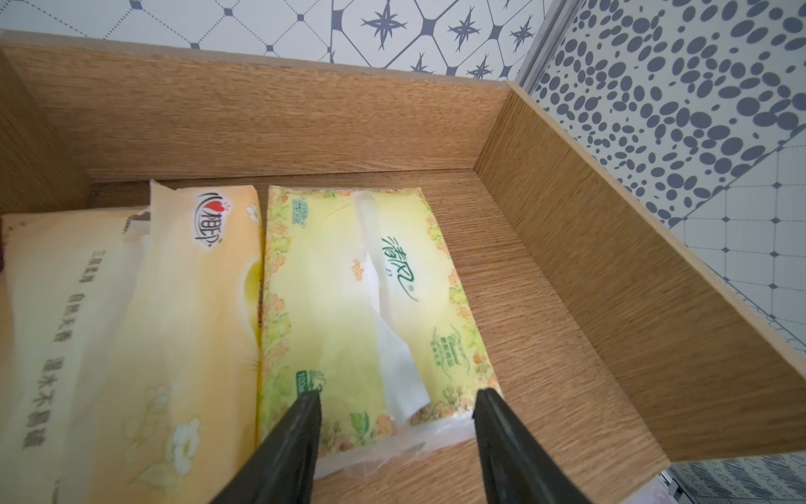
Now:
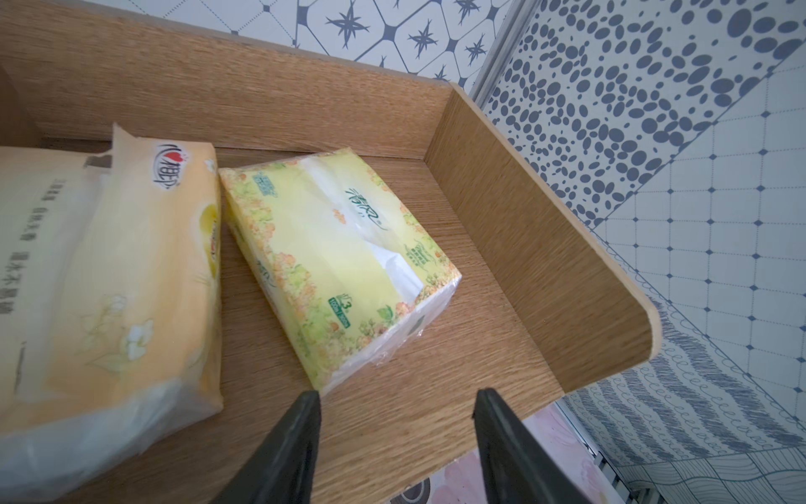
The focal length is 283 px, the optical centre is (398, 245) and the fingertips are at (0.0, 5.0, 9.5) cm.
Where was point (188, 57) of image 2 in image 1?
[225, 88]
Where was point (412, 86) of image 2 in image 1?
[464, 91]
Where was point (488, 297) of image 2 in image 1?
[562, 336]
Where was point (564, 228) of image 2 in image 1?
[673, 263]
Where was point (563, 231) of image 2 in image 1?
[671, 266]
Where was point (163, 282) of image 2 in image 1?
[208, 369]
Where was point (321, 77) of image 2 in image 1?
[365, 92]
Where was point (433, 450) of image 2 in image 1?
out of view
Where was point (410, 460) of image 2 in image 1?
out of view
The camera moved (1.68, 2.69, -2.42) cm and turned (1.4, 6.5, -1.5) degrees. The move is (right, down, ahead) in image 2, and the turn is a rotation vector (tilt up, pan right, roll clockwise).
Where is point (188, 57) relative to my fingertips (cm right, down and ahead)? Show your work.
Same point in image 1: (225, 88)
Lens distortion: small, but non-square pixels can throw off triangulation
Depth by eye ≈ 18.2 cm
Right of the camera ≈ -13.6 cm
Down from the camera ≈ -11.4 cm
From the fingertips = (right, down, depth) − fingertips = (-13.6, -11.4, 18.2) − (0.0, 5.0, 9.5) = (-13.6, -16.4, 8.7) cm
Between the fingers? no
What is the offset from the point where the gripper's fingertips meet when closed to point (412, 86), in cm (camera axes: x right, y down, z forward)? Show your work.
Same point in image 1: (464, 91)
Lens distortion: small
With the camera's turn undone = (464, 91) rotated by (-1.4, -6.5, 1.5) degrees = (434, 104)
Disparity in x = 434 − 412 = 22 px
Pixels from centre = 434 − 398 = 36 px
Depth = (focal length × move right − pixels from centre × move ahead) ÷ disparity = (283 × 1.68 − 36 × (-2.42)) ÷ 22 = (475.44 − (-87.12)) ÷ 22 = 562.56 ÷ 22 = 25.6 cm
Right of the camera ≈ 1.3 cm
Down from the camera ≈ -13.5 cm
From the fingertips = (right, down, depth) − fingertips = (1.3, -13.5, 25.6) − (0.0, 5.0, 9.5) = (1.3, -18.5, 16.1) cm
Between the fingers? no
